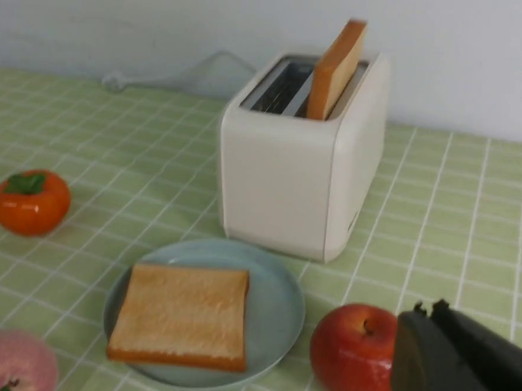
If the robot shifts sideways to the camera's right, does it go toward or away from the toast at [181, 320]?
(a) toward (b) away from
(b)
In photo terms, if a rope tied to the toast is pulled rightwards, does the toast move away from the centre or toward the centre?
(a) toward the centre (b) away from the centre
(a)
